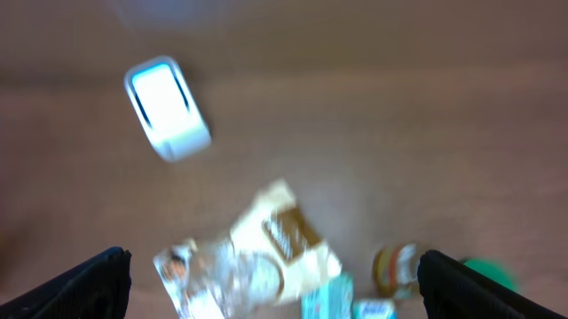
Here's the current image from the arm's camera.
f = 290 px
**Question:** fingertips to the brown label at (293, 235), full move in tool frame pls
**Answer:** Right 1.5 cm, down 19.3 cm, forward 24.8 cm.

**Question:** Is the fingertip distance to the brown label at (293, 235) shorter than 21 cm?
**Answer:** Nope.

